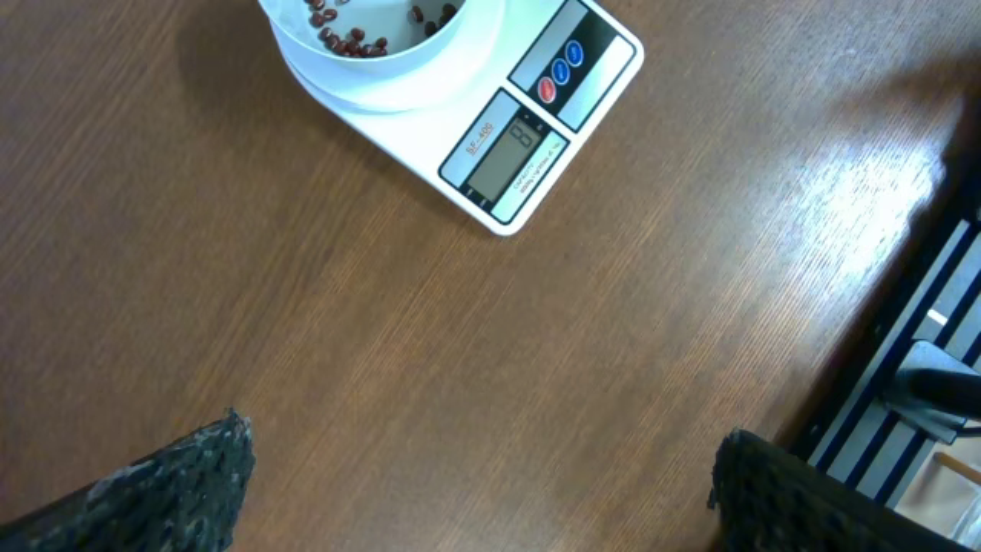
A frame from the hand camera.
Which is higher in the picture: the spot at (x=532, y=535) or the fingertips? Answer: the fingertips
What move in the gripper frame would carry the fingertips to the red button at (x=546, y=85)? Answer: 3.4 centimetres to the right, 4.3 centimetres up, 26.0 centimetres forward
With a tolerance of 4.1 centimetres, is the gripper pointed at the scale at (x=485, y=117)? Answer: yes
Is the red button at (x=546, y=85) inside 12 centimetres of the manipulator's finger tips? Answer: no
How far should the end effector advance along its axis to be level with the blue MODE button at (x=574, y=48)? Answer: 27.1 centimetres
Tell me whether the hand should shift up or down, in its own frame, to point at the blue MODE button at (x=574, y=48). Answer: up
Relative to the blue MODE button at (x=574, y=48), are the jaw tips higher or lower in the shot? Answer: lower
